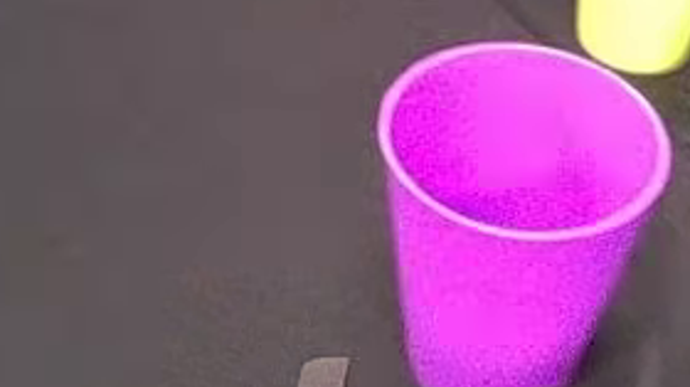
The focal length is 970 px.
The estimated width of the purple cup seen at x=523, y=156 is 2.2 inches.
The physical length of the purple cup seen at x=523, y=156 comes to roughly 3.5 inches.
The photo places the purple cup seen at x=523, y=156 at a depth of 9.7 inches.
